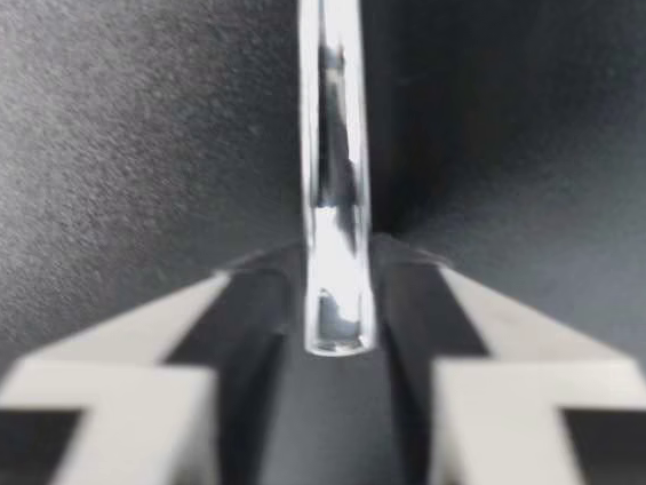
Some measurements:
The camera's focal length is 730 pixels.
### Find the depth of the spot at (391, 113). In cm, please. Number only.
14.3

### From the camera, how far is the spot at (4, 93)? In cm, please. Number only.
15.4

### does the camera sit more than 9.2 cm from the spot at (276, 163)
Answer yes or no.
Yes

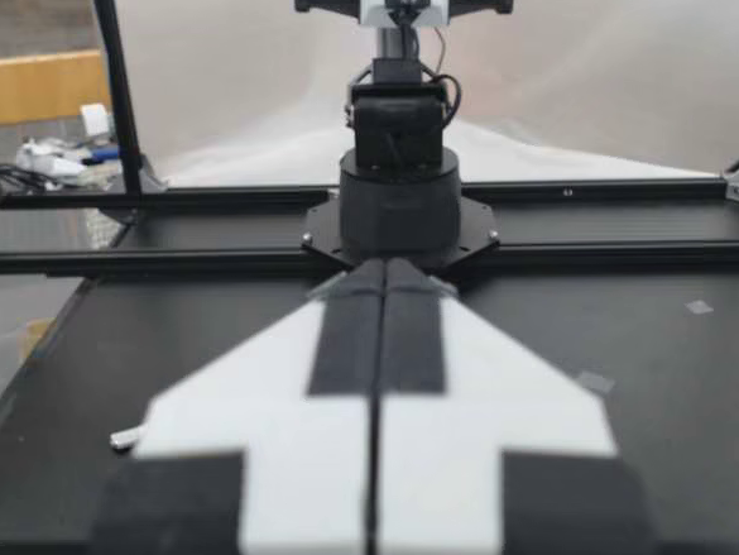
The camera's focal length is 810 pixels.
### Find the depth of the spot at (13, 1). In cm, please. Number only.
504.6

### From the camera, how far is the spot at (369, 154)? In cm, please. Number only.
79.2

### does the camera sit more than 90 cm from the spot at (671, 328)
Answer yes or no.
No

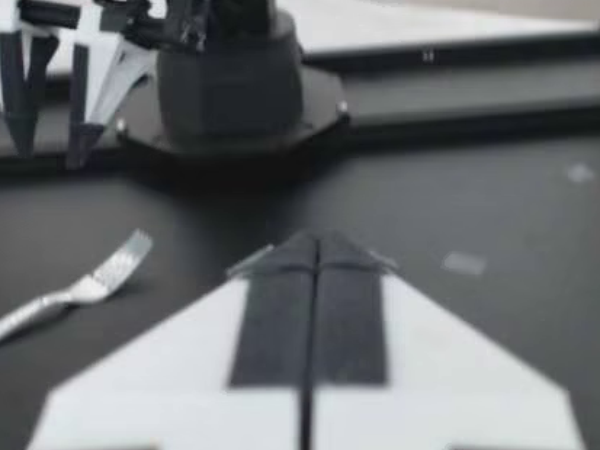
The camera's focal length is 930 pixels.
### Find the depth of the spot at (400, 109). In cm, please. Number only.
87.2

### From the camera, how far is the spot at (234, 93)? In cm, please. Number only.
77.1

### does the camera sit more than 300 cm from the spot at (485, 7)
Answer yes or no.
No

